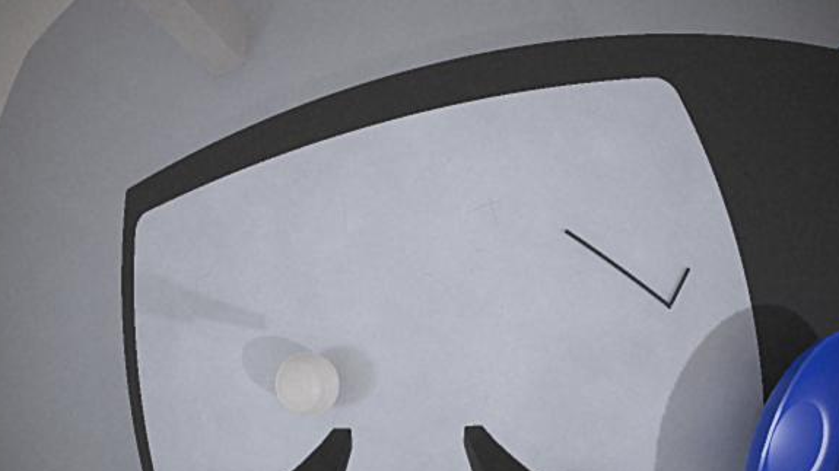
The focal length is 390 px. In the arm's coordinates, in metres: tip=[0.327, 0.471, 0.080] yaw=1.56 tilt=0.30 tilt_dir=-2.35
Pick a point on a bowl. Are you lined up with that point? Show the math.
Bowl: at (800, 451)
Going straight down, the gripper lands at: (445, 396)
Error right in the image ≈ 0.271 m
Error up in the image ≈ -0.069 m
Image right, in the arm's axes = (cos(yaw), sin(yaw)) = (cos(1.56), sin(1.56)) = (0.011, 1.000)
Image up, in the arm's axes = (-sin(yaw), cos(yaw)) = (-1.000, 0.011)
Move = error right × image right + error up × image up = 0.271 × (0.011, 1.000) + (-0.069) × (-1.000, 0.011) = (0.072, 0.270) m
Goal = tip + move = (0.327, 0.471) + (0.072, 0.270) = (0.399, 0.741) m
Distance to move = √(0.072² + 0.270²) = 0.279 m
Lined up (within 0.02 m)? 0.279 ≥ 0.02, so no
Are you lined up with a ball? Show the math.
Ball: at (307, 384)
Going straight down, the gripper lands at: (445, 396)
Error right in the image ≈ -0.074 m
Error up in the image ≈ 0.010 m
Image right, in the arm's axes = (cos(yaw), sin(yaw)) = (cos(1.56), sin(1.56)) = (0.011, 1.000)
Image up, in the arm's axes = (-sin(yaw), cos(yaw)) = (-1.000, 0.011)
Move = error right × image right + error up × image up = -0.074 × (0.011, 1.000) + 0.010 × (-1.000, 0.011) = (-0.011, -0.074) m
Goal = tip + move = (0.327, 0.471) + (-0.011, -0.074) = (0.316, 0.397) m
Distance to move = √((-0.011)² + (-0.074)²) = 0.075 m
Lined up (within 0.02 m)? 0.075 ≥ 0.02, so no
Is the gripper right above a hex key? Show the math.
Hex key: at (629, 274)
Going straight down, the gripper lands at: (445, 396)
Error right in the image ≈ 0.119 m
Error up in the image ≈ 0.068 m
Image right, in the arm's axes = (cos(yaw), sin(yaw)) = (cos(1.56), sin(1.56)) = (0.011, 1.000)
Image up, in the arm's axes = (-sin(yaw), cos(yaw)) = (-1.000, 0.011)
Move = error right × image right + error up × image up = 0.119 × (0.011, 1.000) + 0.068 × (-1.000, 0.011) = (-0.067, 0.120) m
Goal = tip + move = (0.327, 0.471) + (-0.067, 0.120) = (0.260, 0.591) m
Distance to move = √((-0.067)² + 0.120²) = 0.137 m
Lined up (within 0.02 m)? 0.137 ≥ 0.02, so no
